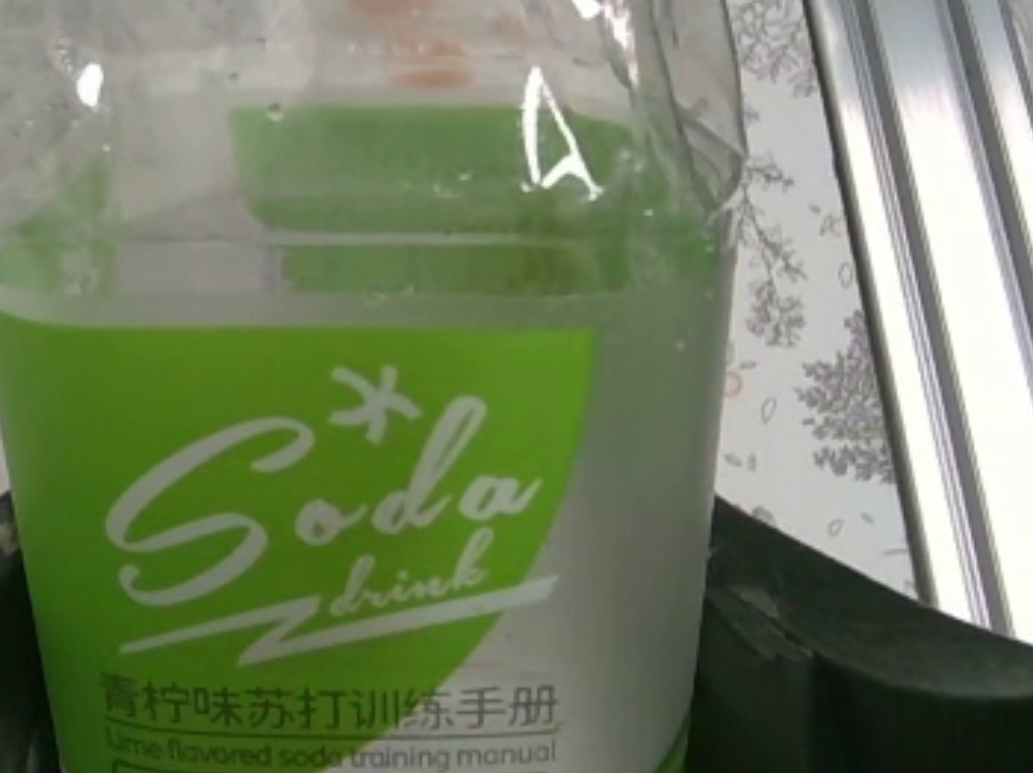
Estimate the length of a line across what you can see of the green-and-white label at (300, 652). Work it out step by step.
Real size ~ 4.8 cm
Edges: (45, 652), (692, 652)
Size in the image = 692 - 45 = 647 px
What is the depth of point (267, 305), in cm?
6.9
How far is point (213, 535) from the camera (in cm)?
7.4
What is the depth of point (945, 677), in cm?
6.5
